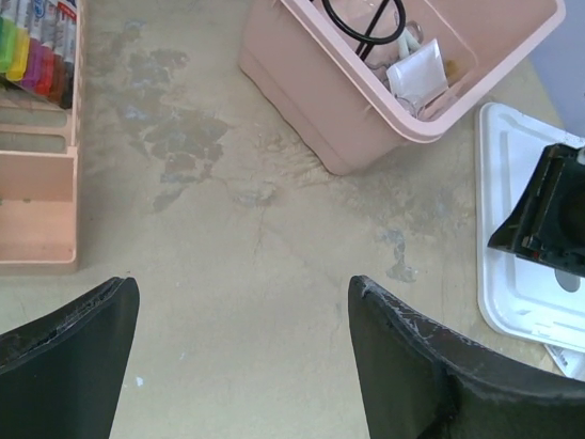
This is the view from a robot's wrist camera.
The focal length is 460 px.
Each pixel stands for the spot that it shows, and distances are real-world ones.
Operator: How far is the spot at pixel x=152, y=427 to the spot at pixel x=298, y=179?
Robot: 25.6 cm
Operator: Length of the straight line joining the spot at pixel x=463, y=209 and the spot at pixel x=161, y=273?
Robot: 34.5 cm
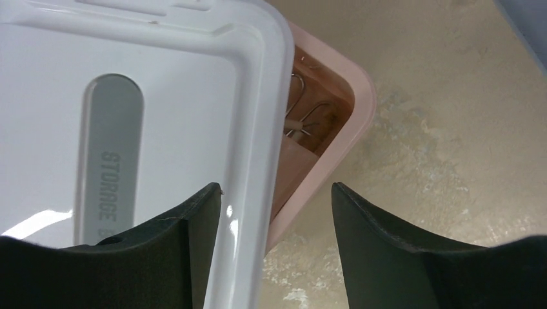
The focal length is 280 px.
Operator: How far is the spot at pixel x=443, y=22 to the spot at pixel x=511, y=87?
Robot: 9.4 cm
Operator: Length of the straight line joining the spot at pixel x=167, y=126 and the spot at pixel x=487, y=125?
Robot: 30.4 cm
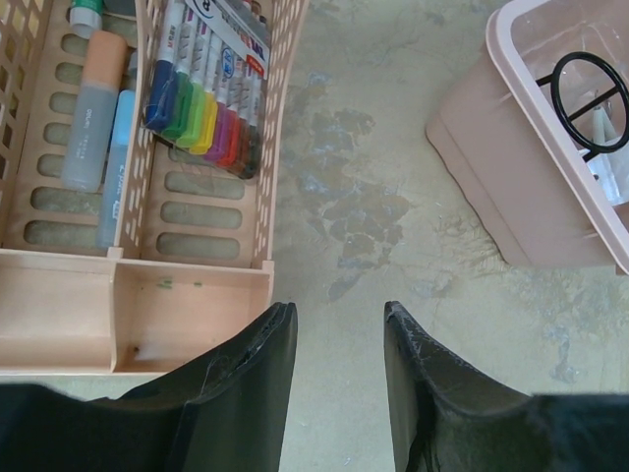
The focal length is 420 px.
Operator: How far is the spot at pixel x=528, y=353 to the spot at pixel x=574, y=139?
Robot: 20.8 cm
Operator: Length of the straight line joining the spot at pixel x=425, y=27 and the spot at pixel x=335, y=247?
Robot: 25.6 cm
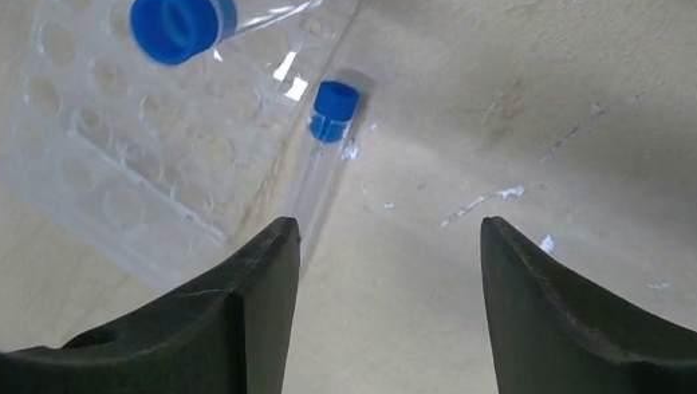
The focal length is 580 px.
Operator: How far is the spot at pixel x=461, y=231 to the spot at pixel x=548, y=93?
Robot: 5.5 cm
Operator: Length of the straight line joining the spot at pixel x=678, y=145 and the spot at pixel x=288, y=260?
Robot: 11.4 cm
